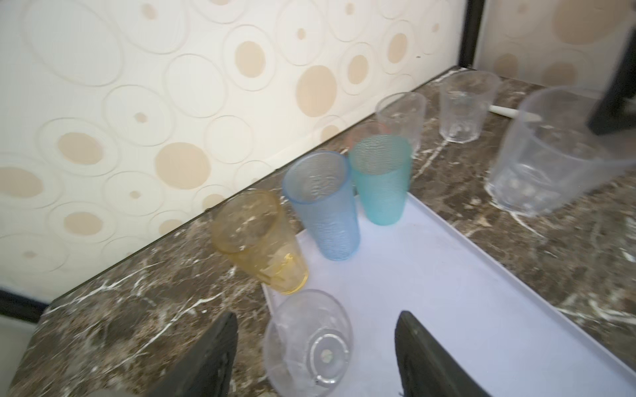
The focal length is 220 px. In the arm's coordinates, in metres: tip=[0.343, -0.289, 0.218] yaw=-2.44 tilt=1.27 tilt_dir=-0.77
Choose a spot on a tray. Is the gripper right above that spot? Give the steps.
Tray: at (416, 268)
Spot straight below the gripper: (368, 392)
Gap right in the image ≈ 0.083 m
Gap up in the image ≈ 0.117 m
Image right, in the arm's axes = (cos(yaw), sin(yaw)) = (cos(-2.44), sin(-2.44)) = (-0.764, -0.645)
Image up, in the arm's axes = (-sin(yaw), cos(yaw)) = (0.645, -0.764)
Move = gap right * image right + gap up * image up = 0.083 * (-0.764, -0.645) + 0.117 * (0.645, -0.764) = (0.012, -0.143) m
Goal = tip + move = (0.343, -0.289) + (0.012, -0.143) = (0.355, -0.432) m
Distance to move = sqrt(0.012^2 + (-0.143)^2) = 0.144 m
Lined up (within 0.02 m)? 0.144 >= 0.02, so no
